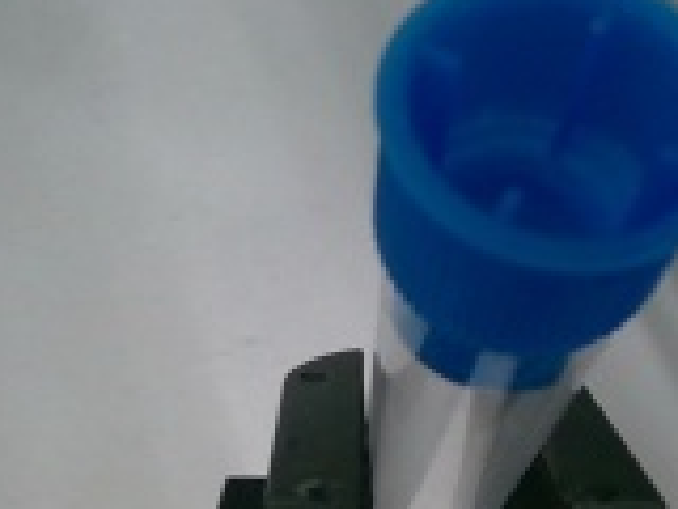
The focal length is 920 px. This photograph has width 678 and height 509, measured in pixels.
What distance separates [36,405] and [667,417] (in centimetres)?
15.3

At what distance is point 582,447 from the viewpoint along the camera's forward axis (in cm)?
7.9

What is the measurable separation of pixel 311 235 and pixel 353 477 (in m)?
0.170

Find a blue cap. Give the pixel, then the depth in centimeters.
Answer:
(557,167), 5.4 centimeters

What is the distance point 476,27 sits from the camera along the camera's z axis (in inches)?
1.97

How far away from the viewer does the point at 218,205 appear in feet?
0.821

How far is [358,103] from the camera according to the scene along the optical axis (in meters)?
0.260

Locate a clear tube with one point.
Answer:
(459, 464)

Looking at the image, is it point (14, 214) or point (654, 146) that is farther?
point (14, 214)

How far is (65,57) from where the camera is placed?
0.279 m

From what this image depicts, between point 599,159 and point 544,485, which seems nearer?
point 599,159

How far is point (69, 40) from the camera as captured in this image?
11.10 inches

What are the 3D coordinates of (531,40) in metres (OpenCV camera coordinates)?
(0.010, -0.011, 0.051)

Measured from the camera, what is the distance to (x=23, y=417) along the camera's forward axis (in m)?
0.227

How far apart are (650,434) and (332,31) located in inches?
5.62

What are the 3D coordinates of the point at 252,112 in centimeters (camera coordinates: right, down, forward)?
(-2.4, -3.9, 26.3)

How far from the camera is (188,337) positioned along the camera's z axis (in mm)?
233

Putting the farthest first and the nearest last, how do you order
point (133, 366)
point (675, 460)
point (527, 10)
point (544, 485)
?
point (133, 366), point (675, 460), point (544, 485), point (527, 10)

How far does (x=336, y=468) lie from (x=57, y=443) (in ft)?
0.541
